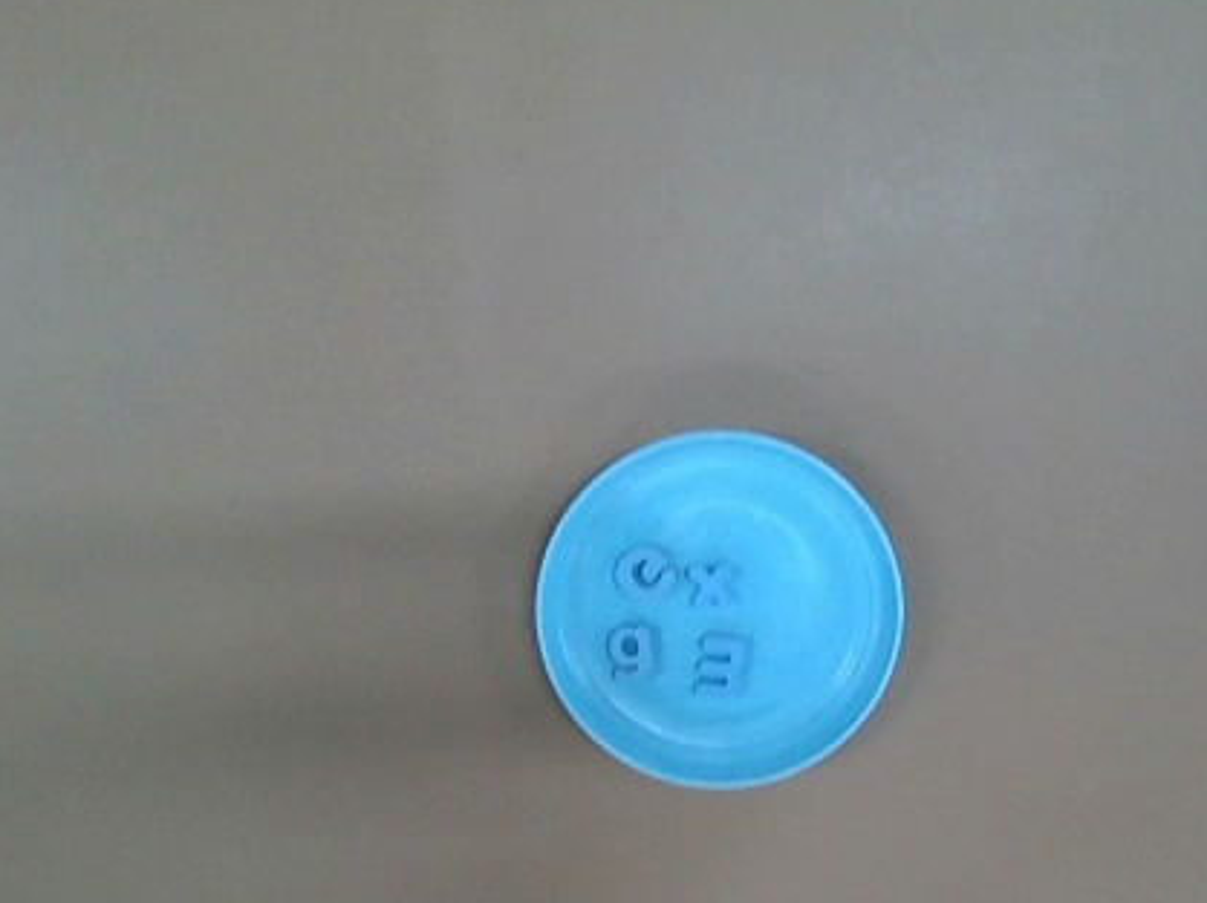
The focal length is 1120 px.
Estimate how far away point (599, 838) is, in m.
0.660
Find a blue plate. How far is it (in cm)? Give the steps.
Pixel: (720, 589)
Edge pixels: (538, 608), (902, 608)
Size in the image = 902 − 538 = 364 px
Actual size ≈ 19.7 cm
Depth = focal length × actual size / size in the image = 1120 × 19.7 / 364 = 60.6 cm
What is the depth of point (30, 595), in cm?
62.0
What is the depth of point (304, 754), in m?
0.646
